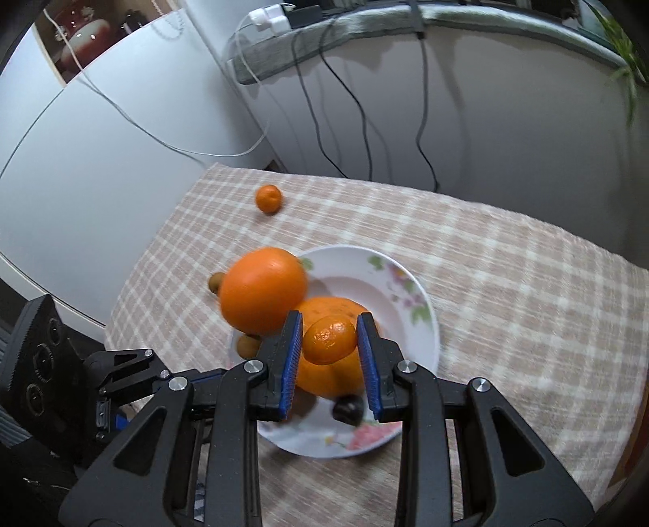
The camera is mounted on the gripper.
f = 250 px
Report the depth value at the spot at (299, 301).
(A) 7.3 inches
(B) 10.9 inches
A
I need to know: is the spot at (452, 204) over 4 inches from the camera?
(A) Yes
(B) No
A
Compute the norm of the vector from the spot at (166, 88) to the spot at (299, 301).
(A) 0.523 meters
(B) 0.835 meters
A
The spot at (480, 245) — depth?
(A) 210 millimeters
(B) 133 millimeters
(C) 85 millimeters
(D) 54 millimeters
A
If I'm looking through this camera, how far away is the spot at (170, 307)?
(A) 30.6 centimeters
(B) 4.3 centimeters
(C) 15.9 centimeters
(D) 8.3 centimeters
A
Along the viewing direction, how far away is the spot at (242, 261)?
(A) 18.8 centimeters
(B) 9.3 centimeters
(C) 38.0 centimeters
A
